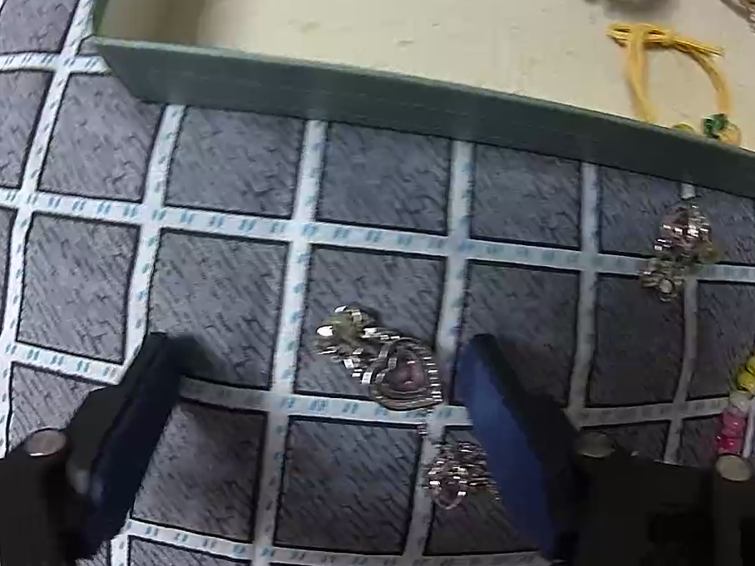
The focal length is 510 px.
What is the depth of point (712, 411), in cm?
10.6
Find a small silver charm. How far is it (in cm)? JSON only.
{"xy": [460, 472], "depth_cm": 10.5}
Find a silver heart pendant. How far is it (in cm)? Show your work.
Position in the image: (389, 364)
Edges: (361, 385), (404, 334)
Apparent span = sqrt((404 - 361)**2 + (385 - 334)**2) = 67 px
Physical span ~ 1.5 cm
Depth = focal length * physical span / apparent span = 510 * 1.5 / 67 = 11.4 cm
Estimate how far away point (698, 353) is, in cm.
11.0
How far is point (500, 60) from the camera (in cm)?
12.3
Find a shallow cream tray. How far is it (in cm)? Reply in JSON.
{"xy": [281, 73], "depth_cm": 9.8}
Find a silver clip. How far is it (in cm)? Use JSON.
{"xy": [676, 248], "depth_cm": 11.5}
